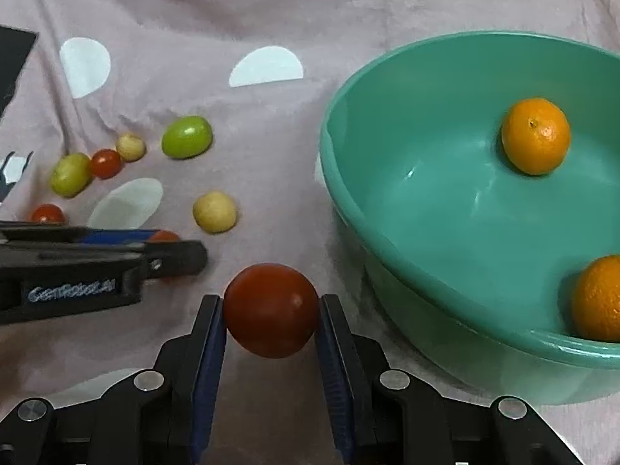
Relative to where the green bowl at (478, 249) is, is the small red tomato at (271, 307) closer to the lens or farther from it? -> closer
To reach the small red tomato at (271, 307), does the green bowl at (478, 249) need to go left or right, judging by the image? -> left
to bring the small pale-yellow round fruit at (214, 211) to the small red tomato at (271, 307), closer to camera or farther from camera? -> closer
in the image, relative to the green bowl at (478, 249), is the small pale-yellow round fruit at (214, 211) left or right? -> left
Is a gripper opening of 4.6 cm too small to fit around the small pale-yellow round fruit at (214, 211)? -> no
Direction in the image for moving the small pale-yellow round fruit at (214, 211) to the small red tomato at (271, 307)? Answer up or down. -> down
